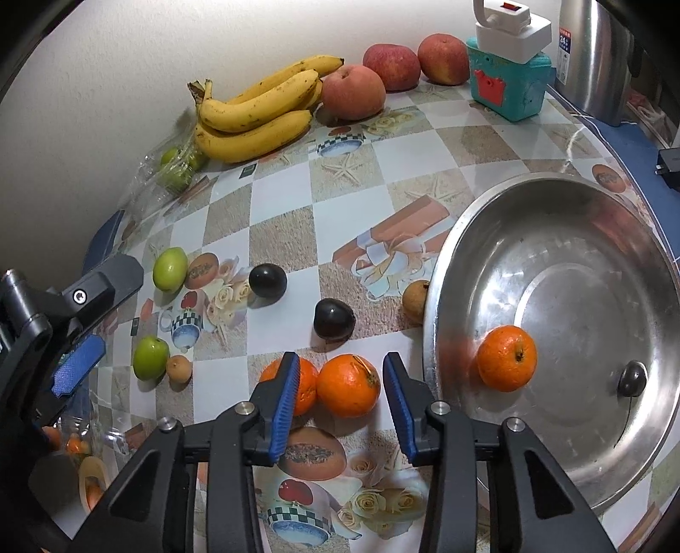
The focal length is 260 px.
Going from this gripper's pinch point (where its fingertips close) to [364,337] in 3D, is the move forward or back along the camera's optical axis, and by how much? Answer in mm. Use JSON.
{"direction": "forward", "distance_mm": 41}

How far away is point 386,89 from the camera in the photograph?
254mm

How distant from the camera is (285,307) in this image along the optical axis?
0.645ft

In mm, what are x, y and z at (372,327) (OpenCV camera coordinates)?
(22, 23, 171)

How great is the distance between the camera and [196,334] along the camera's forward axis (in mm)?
219

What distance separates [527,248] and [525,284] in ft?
0.094

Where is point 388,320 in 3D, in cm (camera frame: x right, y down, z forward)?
(3.3, 1.9, 16.9)

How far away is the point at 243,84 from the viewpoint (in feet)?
0.946

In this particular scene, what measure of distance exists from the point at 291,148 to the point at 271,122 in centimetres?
4.3

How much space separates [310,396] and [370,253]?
108 millimetres

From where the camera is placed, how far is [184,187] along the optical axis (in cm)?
32.2

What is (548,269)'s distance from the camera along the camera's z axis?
0.142 meters

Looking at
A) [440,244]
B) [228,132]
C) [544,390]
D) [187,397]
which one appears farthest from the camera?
[228,132]

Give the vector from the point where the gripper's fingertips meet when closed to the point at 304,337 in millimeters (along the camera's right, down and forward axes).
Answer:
(-26, -5, 55)

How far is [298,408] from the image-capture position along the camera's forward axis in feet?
0.458

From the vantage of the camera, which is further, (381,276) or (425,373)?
(381,276)

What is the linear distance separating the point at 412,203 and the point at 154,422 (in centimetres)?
33.0

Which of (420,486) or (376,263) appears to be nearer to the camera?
(420,486)

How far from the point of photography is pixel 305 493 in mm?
140

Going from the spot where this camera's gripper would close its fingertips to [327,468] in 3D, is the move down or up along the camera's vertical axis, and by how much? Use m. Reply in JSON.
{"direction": "down", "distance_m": 0.080}

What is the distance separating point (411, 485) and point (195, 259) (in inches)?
11.25

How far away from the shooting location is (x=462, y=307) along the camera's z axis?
14.5 cm

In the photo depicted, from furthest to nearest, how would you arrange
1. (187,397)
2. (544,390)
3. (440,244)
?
(187,397), (440,244), (544,390)

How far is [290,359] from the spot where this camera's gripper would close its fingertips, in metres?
0.030

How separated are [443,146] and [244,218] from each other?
0.208 meters

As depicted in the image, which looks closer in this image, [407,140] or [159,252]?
[407,140]

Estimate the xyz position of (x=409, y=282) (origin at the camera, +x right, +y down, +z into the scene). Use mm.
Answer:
(48, -7, 173)
